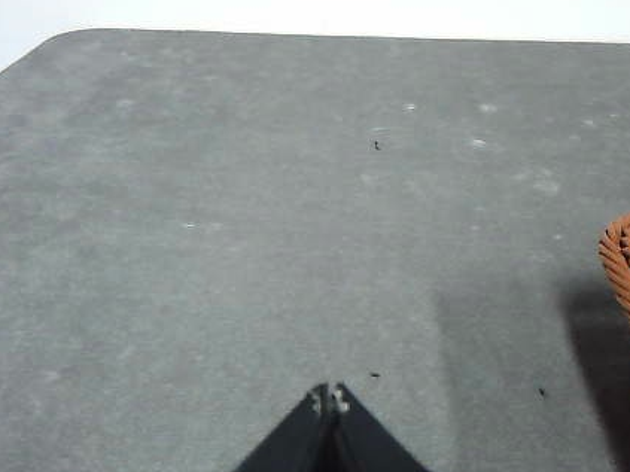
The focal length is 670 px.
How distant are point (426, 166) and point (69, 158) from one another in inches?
9.88

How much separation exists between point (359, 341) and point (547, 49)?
501 millimetres

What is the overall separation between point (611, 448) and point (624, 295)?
0.065m

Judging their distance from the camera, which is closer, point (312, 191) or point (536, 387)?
point (536, 387)

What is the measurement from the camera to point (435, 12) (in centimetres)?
72.3

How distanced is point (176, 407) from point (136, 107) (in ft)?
1.124

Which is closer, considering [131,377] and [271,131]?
[131,377]

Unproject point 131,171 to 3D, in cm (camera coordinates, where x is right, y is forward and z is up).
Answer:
(-12.4, 46.5, 4.3)

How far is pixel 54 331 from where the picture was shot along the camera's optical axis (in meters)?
0.325

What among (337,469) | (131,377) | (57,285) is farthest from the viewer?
(57,285)

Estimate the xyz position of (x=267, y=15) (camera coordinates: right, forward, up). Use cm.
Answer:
(-5.0, 73.3, 23.3)

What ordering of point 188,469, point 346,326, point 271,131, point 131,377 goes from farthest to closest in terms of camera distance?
point 271,131 → point 346,326 → point 131,377 → point 188,469

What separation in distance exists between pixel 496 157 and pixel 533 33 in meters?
0.305

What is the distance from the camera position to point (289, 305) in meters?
0.342

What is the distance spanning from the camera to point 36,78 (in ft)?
2.055

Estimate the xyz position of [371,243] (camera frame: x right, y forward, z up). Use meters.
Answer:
(0.033, 0.391, -0.004)

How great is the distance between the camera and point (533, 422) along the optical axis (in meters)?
0.275

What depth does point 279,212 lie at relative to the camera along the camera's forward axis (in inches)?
16.57

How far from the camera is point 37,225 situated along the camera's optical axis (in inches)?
15.97

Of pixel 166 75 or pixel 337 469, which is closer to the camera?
pixel 337 469

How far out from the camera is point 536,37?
0.731 m

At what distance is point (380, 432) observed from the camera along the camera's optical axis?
4.24 inches

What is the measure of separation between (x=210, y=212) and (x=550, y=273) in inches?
8.00
